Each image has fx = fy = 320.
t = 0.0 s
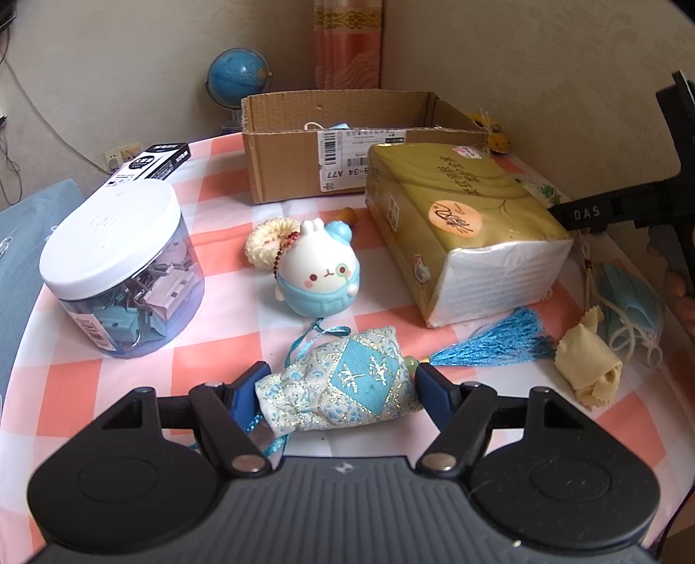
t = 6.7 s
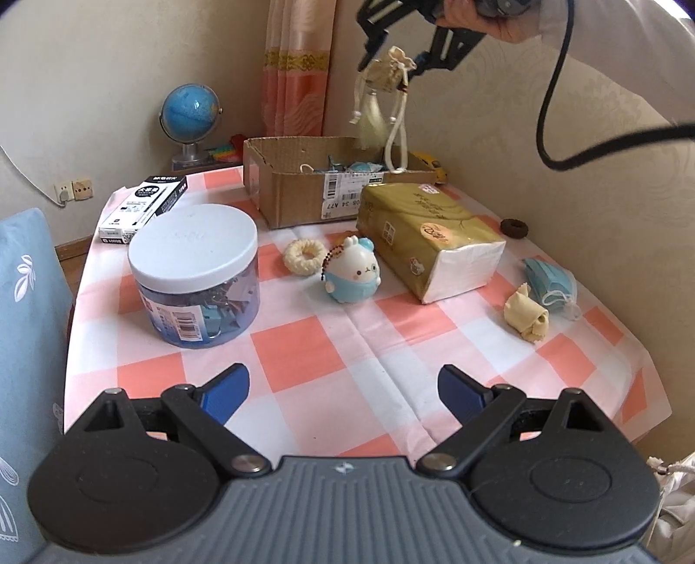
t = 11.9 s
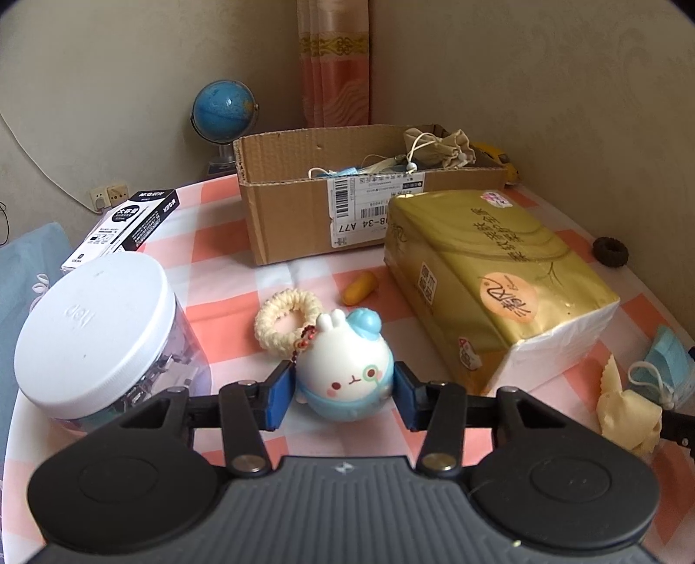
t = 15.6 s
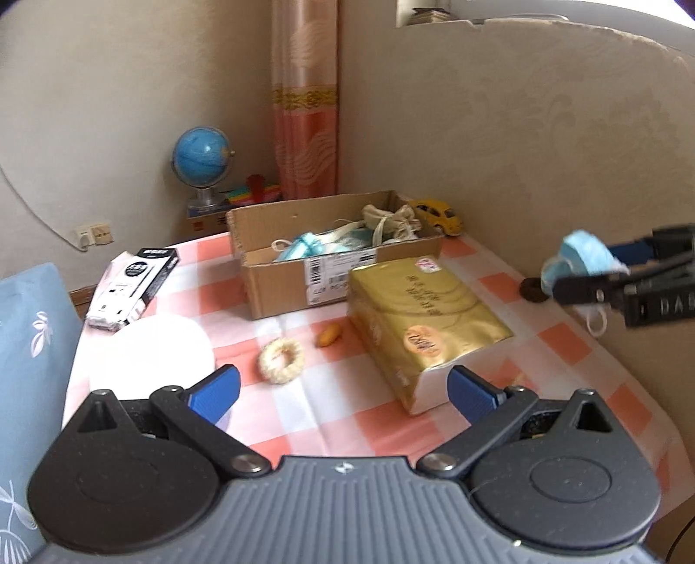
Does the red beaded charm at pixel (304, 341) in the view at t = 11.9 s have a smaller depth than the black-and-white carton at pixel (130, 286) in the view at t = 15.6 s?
Yes

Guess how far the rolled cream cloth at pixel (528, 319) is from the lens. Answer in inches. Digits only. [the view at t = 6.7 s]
10.3

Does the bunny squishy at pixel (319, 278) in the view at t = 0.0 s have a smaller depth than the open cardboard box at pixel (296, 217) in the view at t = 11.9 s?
Yes

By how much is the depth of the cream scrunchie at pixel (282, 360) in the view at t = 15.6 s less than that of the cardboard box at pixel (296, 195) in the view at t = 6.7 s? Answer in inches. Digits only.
2.0

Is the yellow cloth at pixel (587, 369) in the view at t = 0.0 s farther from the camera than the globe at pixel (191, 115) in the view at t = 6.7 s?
No

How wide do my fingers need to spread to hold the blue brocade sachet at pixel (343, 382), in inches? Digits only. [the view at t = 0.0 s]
1.5

